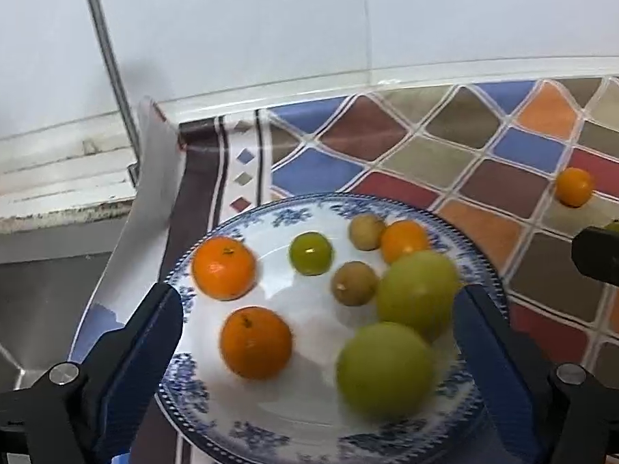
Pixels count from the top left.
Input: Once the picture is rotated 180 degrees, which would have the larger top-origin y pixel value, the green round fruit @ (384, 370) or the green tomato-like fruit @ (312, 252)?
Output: the green tomato-like fruit
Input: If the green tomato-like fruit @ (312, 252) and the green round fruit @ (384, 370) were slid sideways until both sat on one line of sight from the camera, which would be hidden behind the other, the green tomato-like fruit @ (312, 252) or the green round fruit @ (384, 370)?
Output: the green tomato-like fruit
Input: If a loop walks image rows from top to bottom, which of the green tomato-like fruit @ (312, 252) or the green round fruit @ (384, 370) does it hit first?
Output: the green tomato-like fruit
